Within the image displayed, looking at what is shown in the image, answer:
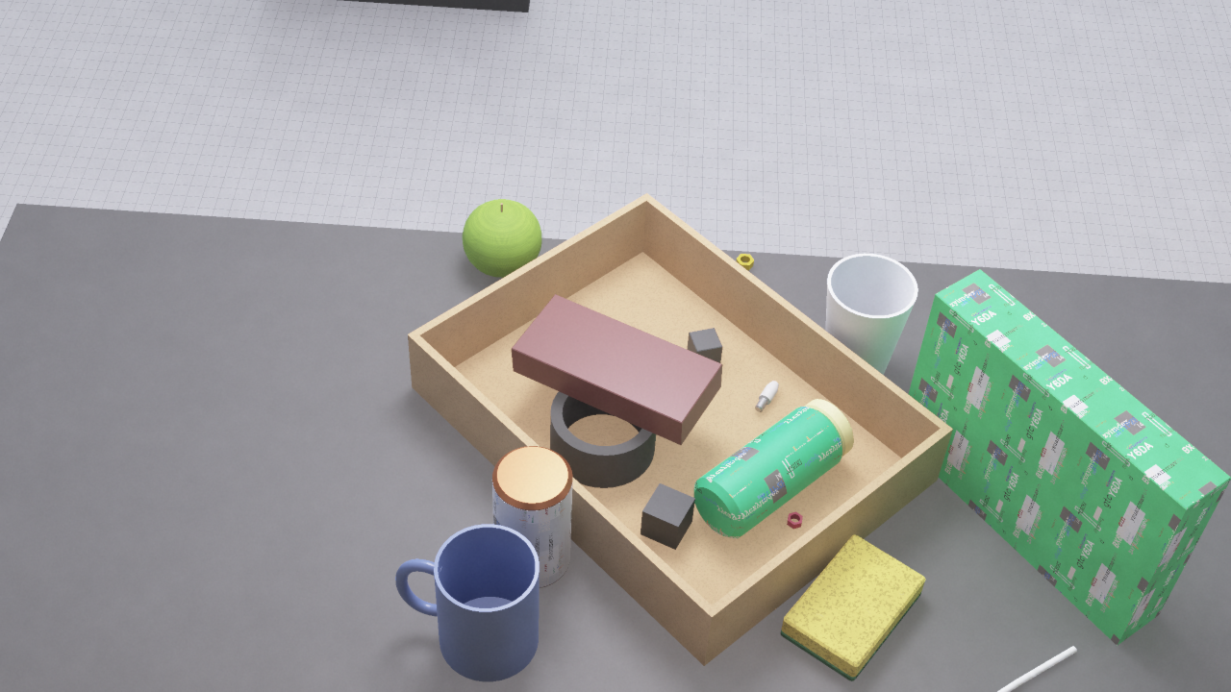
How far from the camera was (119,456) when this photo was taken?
147.0 cm

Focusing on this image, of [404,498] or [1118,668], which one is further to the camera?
[404,498]

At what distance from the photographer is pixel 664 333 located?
159.4 centimetres

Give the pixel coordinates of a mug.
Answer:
(482, 582)

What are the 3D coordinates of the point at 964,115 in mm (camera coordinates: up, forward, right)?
(417, 2924, 631)

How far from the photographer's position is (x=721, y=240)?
2.681 m

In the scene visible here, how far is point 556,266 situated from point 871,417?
0.337 metres

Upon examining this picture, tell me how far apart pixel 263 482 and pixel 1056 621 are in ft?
2.328

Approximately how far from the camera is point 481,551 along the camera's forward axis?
4.358 feet

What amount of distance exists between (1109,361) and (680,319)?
1.397ft

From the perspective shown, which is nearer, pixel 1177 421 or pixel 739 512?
pixel 739 512

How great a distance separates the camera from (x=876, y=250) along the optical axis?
2.681m

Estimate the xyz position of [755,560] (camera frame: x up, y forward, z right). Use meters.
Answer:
(-0.189, 1.417, 0.123)

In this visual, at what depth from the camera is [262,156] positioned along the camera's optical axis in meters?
2.776

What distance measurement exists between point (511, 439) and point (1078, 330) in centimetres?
60.1

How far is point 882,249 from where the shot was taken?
2.683 metres

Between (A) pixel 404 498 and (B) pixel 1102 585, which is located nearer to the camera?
(B) pixel 1102 585

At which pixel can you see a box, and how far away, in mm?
[617, 368], 1449 mm

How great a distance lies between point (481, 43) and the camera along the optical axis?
300.9 cm
